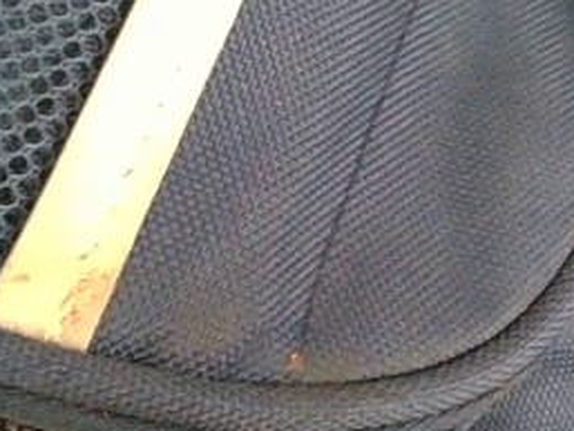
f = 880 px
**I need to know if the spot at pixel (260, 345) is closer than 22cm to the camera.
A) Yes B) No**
A)

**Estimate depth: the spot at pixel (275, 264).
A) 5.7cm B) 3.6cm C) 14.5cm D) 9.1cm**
D)

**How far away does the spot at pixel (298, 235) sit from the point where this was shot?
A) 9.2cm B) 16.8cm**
A)

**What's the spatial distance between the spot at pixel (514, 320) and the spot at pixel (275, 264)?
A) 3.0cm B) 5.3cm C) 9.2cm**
A)

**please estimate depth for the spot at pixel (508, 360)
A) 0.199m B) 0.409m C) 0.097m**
C)

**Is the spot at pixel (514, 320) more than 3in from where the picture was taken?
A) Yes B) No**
A)

